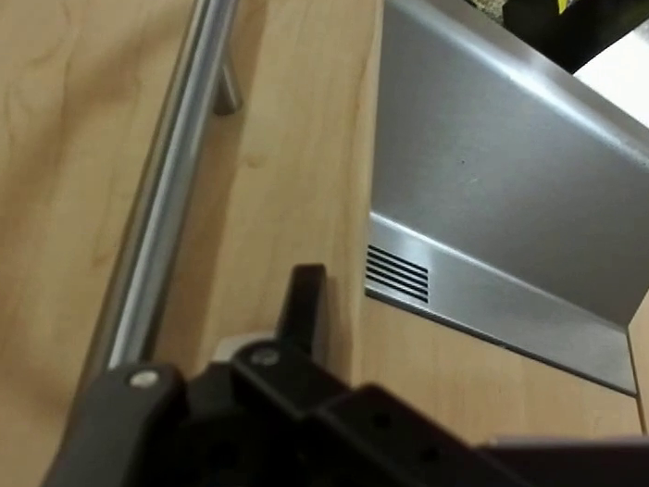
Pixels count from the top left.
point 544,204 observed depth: 0.52 m.
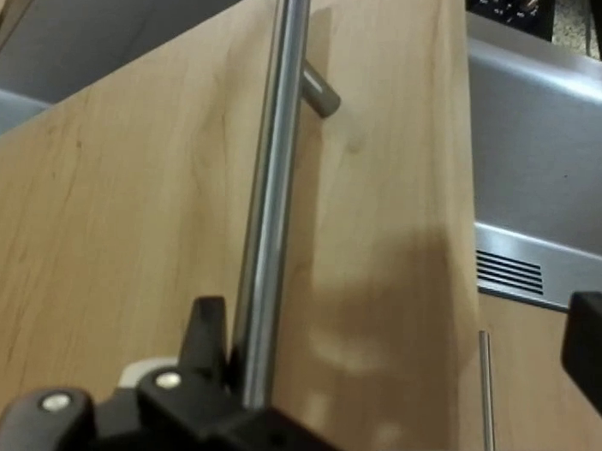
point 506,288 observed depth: 0.57 m.
